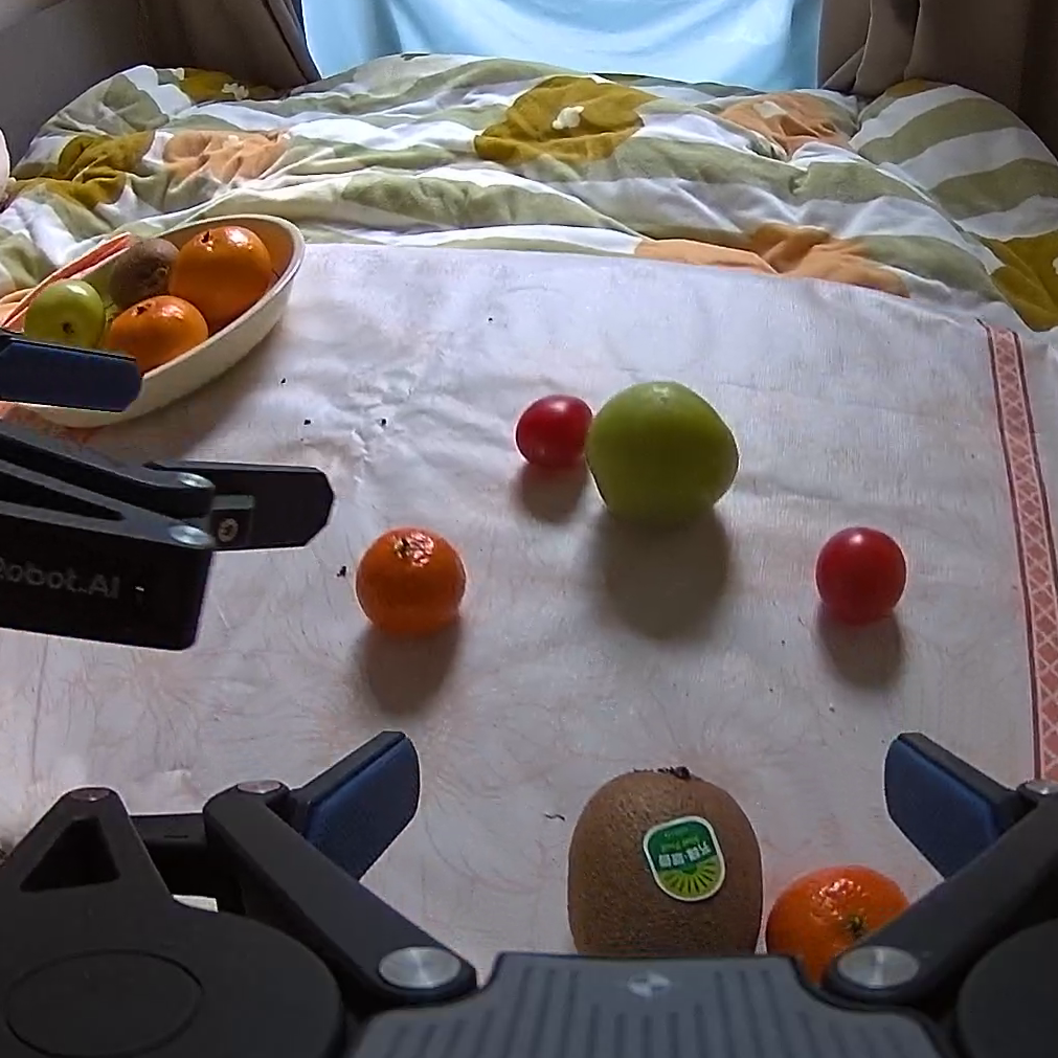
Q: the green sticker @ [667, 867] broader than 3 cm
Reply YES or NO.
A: NO.
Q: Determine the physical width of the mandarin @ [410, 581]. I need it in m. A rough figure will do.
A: Around 0.04 m across.
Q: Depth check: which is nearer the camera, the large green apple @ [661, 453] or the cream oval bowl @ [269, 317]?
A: the large green apple
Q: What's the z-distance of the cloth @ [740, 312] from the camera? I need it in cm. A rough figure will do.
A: About 40 cm from the camera.
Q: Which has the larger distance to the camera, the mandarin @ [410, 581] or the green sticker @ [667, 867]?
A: I'd go with the mandarin.
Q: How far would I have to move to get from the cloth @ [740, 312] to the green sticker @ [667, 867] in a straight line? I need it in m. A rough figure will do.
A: The distance is about 0.31 m.
